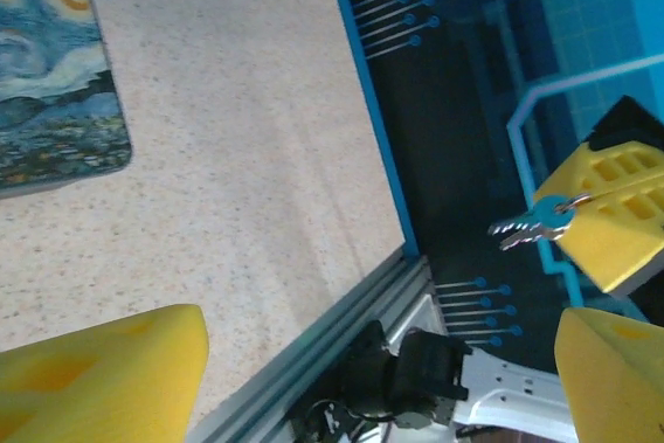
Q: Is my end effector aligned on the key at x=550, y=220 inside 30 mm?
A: No.
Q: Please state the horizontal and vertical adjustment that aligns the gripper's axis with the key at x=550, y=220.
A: Right: 0.061 m; down: 0.021 m.
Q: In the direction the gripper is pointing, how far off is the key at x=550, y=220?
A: Around 0.071 m.
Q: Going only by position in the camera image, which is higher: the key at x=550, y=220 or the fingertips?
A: The key at x=550, y=220.
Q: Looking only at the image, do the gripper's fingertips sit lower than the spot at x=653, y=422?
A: No.
